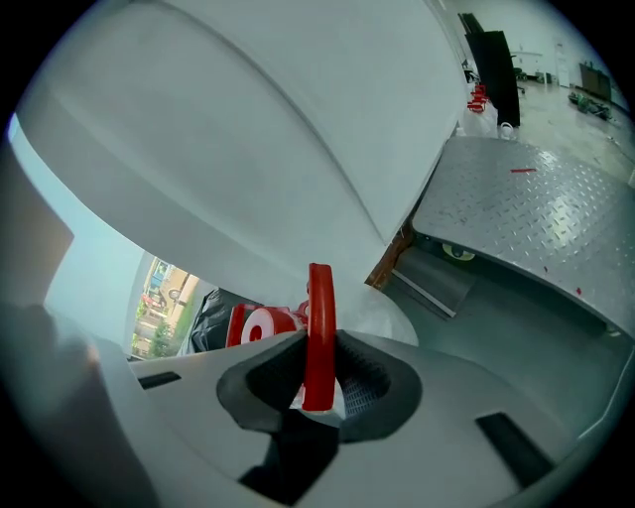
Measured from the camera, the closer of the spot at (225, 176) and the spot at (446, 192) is the spot at (225, 176).
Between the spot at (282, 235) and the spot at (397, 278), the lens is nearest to the spot at (282, 235).
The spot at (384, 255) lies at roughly 0.587 m from the camera.
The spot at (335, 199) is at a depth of 0.379 m.
